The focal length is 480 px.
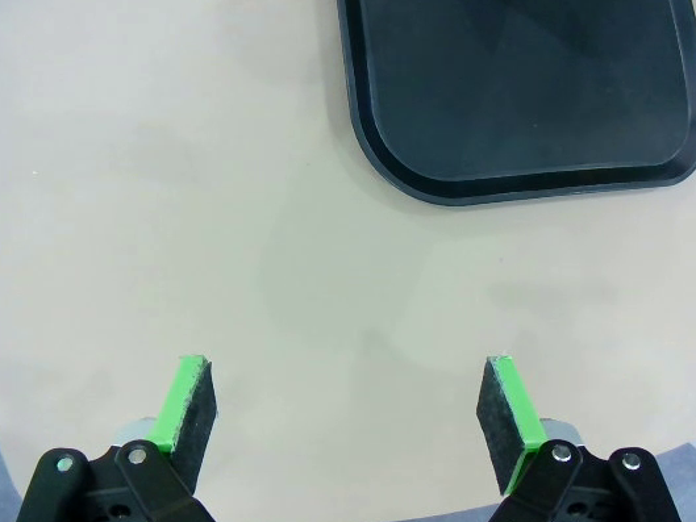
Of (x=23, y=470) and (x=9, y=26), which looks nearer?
(x=9, y=26)

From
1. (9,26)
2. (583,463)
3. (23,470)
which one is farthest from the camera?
(23,470)

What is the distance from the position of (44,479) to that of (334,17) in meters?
0.28

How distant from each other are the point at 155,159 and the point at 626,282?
328mm

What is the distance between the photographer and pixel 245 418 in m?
0.30

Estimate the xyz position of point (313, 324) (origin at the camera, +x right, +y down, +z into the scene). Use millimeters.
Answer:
(-21, 39, 295)

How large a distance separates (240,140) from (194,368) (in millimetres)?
187

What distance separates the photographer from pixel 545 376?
1.013 ft

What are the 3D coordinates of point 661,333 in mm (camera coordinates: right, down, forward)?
(241, 56, 309)

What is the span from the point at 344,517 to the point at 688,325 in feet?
1.02

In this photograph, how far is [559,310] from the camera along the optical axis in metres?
0.30

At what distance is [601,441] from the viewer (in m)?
0.32

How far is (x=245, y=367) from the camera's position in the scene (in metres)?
0.30

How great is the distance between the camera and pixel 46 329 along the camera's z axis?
0.940 feet

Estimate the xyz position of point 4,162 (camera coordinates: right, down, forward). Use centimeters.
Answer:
(-24.0, -6.8, 26.7)

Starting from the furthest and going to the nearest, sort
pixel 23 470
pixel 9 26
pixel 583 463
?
1. pixel 23 470
2. pixel 9 26
3. pixel 583 463

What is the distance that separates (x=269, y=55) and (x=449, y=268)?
0.17m

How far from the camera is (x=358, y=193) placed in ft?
0.93

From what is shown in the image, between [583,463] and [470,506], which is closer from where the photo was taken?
[583,463]

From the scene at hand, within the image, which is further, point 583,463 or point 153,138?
point 153,138

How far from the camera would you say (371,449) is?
313 millimetres

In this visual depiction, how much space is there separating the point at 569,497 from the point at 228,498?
0.974 feet

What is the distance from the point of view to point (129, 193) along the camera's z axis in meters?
0.28
